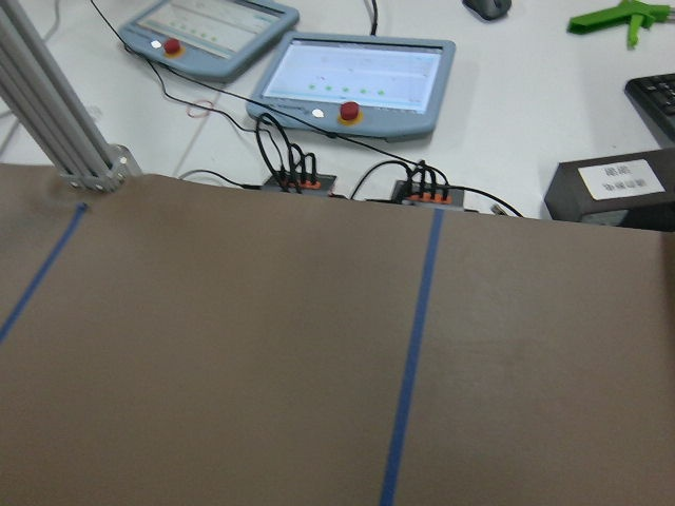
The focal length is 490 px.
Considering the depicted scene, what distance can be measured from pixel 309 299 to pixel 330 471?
0.447 ft

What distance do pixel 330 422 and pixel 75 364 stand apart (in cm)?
21.4

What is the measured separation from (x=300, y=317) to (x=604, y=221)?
0.990 ft

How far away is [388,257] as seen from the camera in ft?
1.430

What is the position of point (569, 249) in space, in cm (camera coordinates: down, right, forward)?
(-0.2, 20.8, 43.7)

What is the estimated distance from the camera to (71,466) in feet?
1.189

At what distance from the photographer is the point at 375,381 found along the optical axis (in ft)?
1.272

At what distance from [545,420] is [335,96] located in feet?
1.526

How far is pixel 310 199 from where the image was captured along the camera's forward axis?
1.526ft

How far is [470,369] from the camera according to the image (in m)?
0.391

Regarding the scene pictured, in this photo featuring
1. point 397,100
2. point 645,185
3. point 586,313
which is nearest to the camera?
point 586,313

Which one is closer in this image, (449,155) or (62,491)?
(62,491)

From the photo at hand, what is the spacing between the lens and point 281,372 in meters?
0.392

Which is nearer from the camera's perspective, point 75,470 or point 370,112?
point 75,470

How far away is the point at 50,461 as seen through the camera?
36.4 cm

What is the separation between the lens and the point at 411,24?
2.391 ft

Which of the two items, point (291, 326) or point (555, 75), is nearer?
point (291, 326)

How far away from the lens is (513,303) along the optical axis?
416 millimetres

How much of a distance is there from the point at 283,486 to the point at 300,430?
0.040 metres

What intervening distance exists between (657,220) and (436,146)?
0.250m

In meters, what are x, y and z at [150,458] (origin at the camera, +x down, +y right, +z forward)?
(0.155, -0.141, 0.365)

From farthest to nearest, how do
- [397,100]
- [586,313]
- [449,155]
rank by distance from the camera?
[397,100]
[449,155]
[586,313]

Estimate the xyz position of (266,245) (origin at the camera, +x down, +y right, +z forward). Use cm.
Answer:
(-0.6, -6.5, 44.4)
